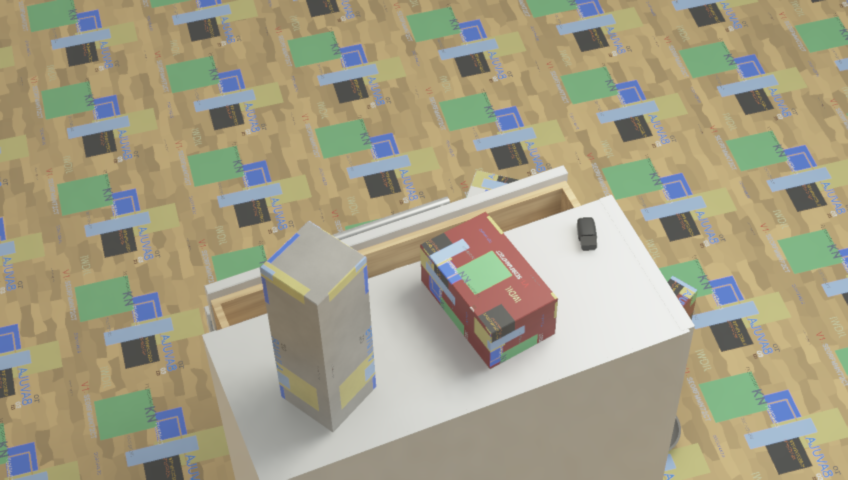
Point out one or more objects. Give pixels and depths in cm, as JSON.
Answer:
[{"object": "box", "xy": [488, 289], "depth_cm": 155.9}]

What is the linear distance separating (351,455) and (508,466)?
21.9 cm

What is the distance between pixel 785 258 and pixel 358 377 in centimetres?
92.9

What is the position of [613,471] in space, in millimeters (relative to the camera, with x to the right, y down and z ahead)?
(213, 261, 1778)

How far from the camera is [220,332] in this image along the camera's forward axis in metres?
1.611

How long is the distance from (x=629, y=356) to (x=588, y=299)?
0.077 meters

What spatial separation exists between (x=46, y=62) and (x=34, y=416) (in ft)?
2.156

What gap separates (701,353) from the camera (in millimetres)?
2145

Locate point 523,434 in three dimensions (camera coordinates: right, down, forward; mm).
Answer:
(102, 200, 1627)

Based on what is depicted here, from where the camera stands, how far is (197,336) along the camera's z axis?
85.71 inches

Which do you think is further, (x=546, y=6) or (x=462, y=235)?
(x=546, y=6)

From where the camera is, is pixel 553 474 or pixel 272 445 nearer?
pixel 272 445

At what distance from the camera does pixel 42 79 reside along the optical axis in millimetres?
2480

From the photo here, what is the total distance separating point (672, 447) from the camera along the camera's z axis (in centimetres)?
203.3

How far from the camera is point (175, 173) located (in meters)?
2.357

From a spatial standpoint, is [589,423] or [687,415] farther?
[687,415]

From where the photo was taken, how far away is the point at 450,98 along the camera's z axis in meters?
2.439

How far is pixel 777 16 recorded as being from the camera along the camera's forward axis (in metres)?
2.535
